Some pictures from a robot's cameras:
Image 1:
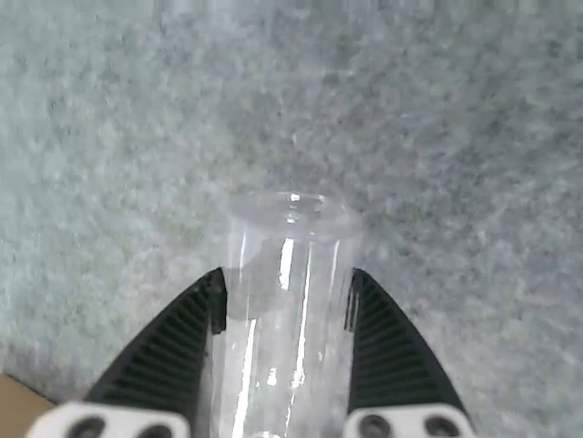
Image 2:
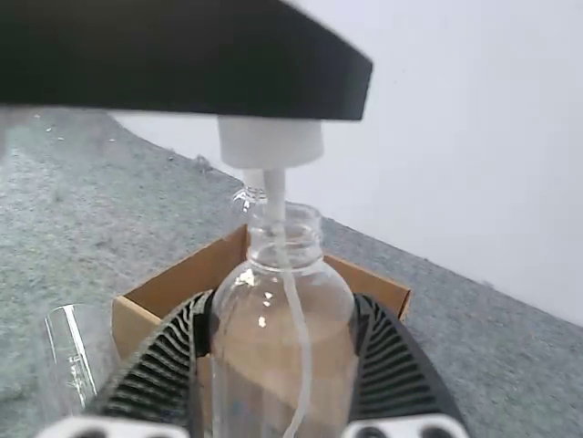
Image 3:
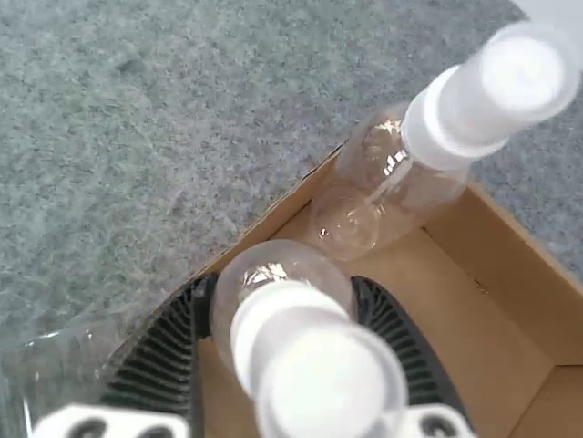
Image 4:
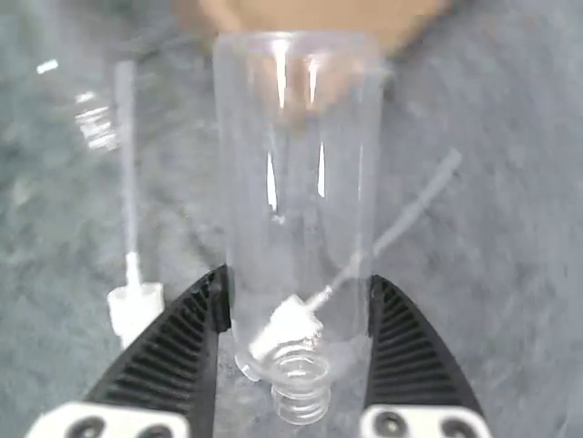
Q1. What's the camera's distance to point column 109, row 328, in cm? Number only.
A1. 20.4

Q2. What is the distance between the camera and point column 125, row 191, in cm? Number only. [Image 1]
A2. 19.7

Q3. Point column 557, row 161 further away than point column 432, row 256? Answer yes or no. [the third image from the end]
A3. No

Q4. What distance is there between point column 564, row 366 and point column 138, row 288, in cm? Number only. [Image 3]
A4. 23.5

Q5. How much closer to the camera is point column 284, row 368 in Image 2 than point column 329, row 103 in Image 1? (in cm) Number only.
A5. 4.1

